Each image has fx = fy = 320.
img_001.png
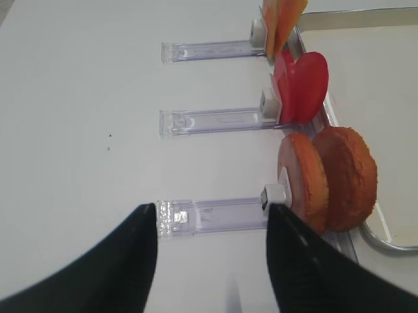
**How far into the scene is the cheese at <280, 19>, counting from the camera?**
42.0 cm

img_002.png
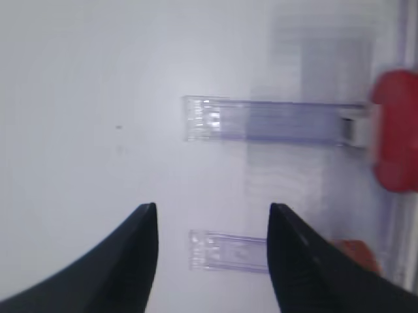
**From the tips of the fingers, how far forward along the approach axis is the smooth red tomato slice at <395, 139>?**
7.6 cm

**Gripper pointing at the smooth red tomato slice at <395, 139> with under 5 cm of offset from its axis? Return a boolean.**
false

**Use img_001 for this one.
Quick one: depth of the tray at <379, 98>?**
41.8 cm

